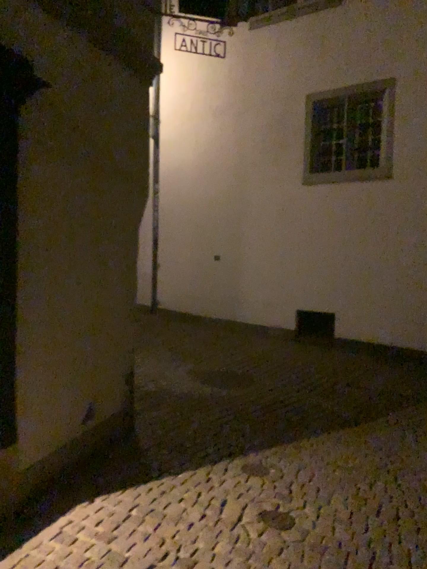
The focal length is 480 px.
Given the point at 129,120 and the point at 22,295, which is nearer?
the point at 22,295

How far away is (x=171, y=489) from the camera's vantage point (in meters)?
2.94

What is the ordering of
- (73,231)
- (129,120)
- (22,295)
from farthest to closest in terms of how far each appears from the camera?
(129,120) → (73,231) → (22,295)

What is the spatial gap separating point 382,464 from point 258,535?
52.6 inches

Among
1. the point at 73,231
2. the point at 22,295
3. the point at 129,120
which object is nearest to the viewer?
the point at 22,295

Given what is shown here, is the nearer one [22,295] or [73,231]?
[22,295]

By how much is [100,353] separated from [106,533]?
1.26 m

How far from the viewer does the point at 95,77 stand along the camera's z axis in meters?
3.17

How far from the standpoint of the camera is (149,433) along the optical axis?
3729 mm

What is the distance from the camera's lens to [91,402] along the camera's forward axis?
130 inches

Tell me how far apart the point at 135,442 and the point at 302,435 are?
1.33 metres

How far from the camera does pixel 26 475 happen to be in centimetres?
272

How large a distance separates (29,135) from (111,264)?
3.72ft

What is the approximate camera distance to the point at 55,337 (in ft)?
9.56

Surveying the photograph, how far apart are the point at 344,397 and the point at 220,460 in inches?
74.8

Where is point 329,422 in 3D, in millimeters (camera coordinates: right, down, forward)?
(1017, 1258, 4184)

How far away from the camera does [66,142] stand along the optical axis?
2926 millimetres

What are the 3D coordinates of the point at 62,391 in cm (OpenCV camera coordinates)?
(-94, 71, 299)

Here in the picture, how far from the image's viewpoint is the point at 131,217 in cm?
365

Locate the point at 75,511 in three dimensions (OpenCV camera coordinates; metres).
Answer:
(-0.75, 1.28, 2.62)

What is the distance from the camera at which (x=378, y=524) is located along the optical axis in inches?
106

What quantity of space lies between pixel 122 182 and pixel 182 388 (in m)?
2.21
